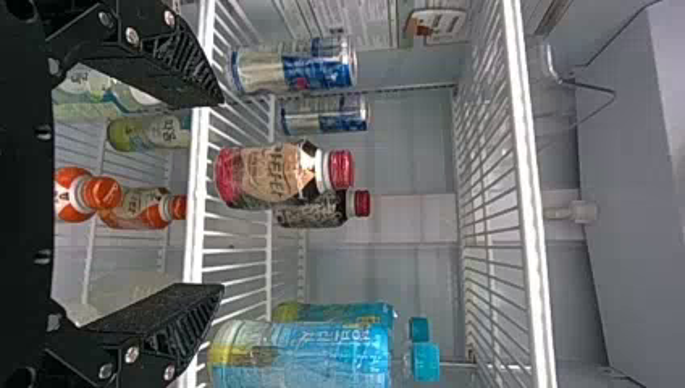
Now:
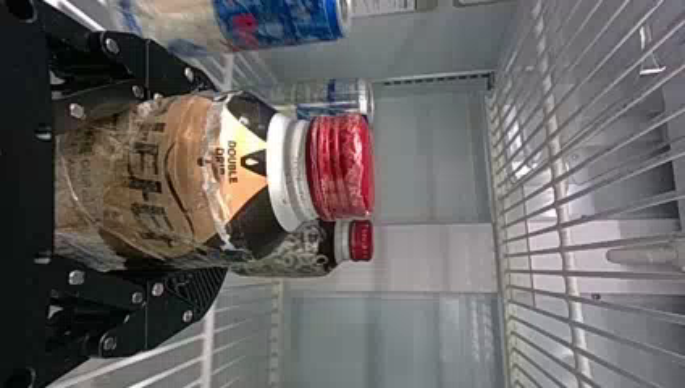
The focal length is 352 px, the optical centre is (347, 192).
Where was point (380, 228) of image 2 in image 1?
[375, 197]
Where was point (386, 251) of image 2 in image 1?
[380, 213]
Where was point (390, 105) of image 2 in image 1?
[382, 106]
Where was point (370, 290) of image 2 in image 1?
[368, 241]
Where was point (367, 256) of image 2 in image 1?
[366, 213]
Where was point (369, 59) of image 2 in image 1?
[366, 76]
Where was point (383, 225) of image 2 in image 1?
[378, 196]
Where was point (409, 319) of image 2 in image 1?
[396, 261]
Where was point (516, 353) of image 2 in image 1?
[468, 280]
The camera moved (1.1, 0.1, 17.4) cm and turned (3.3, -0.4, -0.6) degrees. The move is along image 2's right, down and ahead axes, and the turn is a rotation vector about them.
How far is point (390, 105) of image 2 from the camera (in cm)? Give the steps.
In image 1: (382, 106)
Lens distortion: small
With the camera's turn undone = (382, 106) rotated by (-3.3, 0.4, 0.6) degrees = (385, 128)
Shift in y = 128 - 105 = 23 px
Pixels from centre = 128 - 192 = -64 px
Depth = (focal length × move down - pixels from centre × move ahead) / shift = (352 × 0.1 - (-64) × 17.4) / 23 = (35.2 - (-1113.6)) / 23 = 1148.8 / 23 = 49.9 cm
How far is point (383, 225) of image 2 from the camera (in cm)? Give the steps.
In image 1: (378, 196)
Lens distortion: small
With the camera's turn undone = (378, 196) rotated by (-3.3, 0.4, 0.6) degrees = (380, 217)
Shift in y = 217 - 225 = -8 px, too small to triangulate
Depth by eye ≈ 45.6 cm
